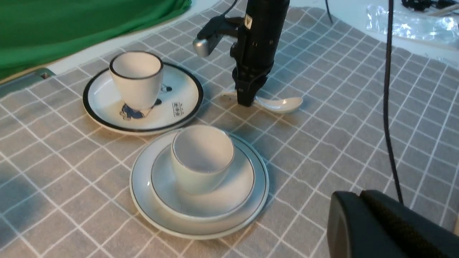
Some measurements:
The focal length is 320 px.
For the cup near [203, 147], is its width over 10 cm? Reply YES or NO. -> NO.
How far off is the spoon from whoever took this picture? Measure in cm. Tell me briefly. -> 56.5 cm from the camera.
